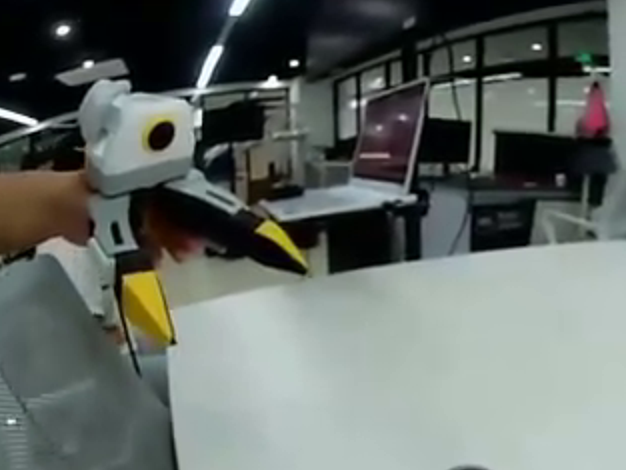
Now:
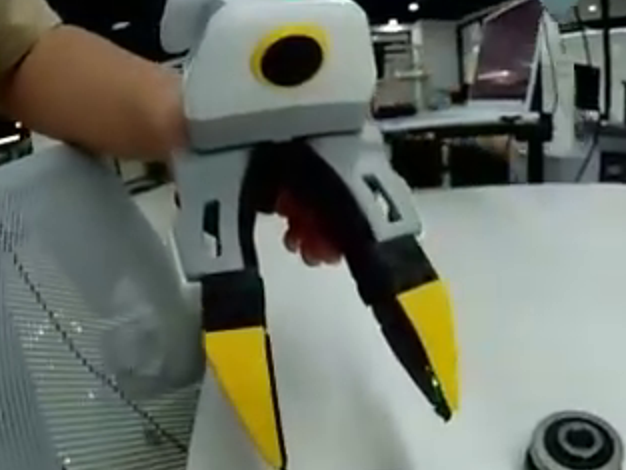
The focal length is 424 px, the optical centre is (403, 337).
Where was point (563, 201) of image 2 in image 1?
[441, 274]
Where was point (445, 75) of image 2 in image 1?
[320, 132]
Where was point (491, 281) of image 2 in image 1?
[387, 364]
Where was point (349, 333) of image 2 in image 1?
[285, 421]
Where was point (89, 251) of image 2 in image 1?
[66, 365]
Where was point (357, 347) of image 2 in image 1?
[294, 432]
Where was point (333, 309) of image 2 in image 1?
[265, 400]
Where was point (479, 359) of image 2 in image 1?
[389, 432]
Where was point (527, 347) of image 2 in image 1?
[423, 418]
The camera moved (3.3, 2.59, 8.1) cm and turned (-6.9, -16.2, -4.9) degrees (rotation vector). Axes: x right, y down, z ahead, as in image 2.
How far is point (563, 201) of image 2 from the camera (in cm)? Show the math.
In image 1: (441, 274)
Lens distortion: too large to triangulate
Depth ≈ 55.8 cm
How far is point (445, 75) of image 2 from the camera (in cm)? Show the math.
In image 1: (320, 132)
Lens distortion: too large to triangulate
Depth ≈ 406.0 cm
